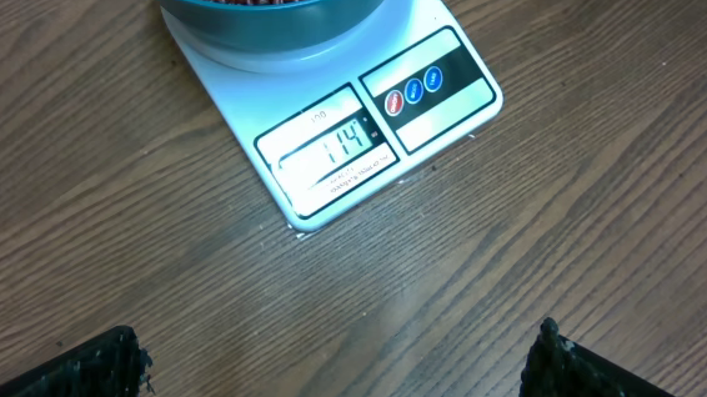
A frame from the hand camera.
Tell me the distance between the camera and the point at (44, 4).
0.265 m
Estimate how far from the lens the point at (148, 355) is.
0.223 m
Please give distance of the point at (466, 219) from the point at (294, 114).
0.120 m
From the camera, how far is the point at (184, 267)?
0.234 m
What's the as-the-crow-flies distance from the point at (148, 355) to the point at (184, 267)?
0.052 m
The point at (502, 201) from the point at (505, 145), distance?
0.036 m
